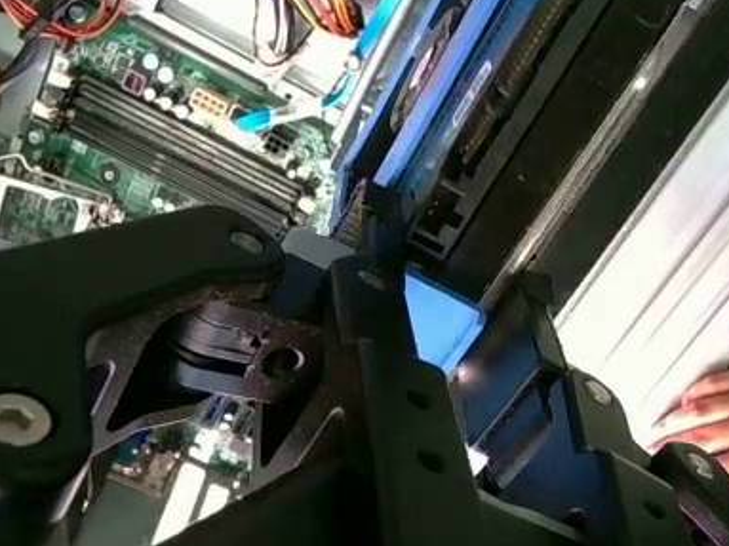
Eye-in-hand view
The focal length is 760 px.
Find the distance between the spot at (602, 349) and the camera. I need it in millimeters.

approximately 489 mm

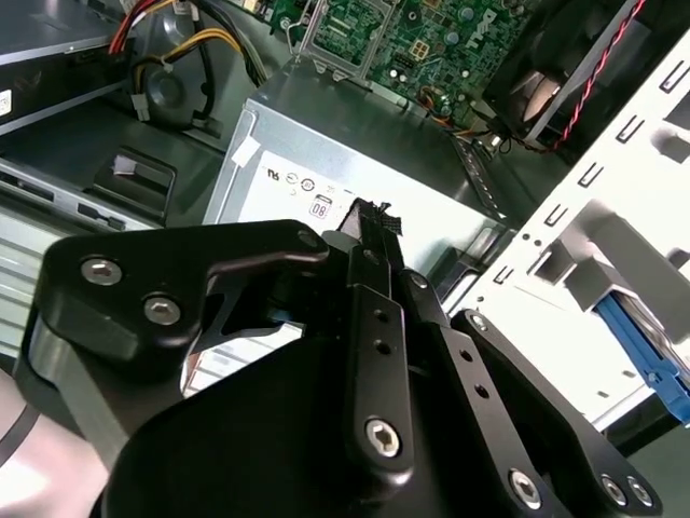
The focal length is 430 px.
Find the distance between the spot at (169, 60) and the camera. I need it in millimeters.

approximately 266 mm

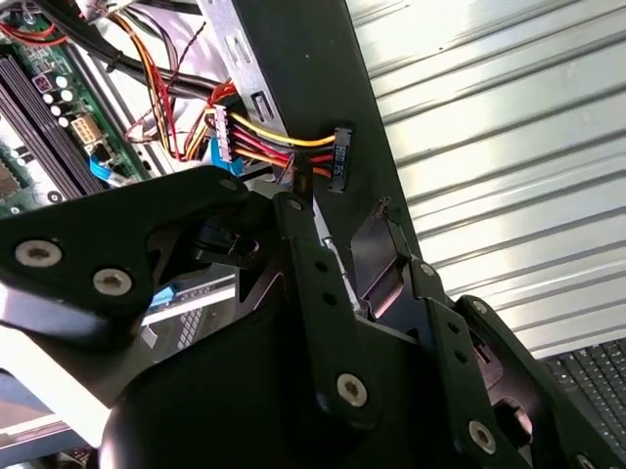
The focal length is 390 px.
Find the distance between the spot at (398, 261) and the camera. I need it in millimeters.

approximately 128 mm

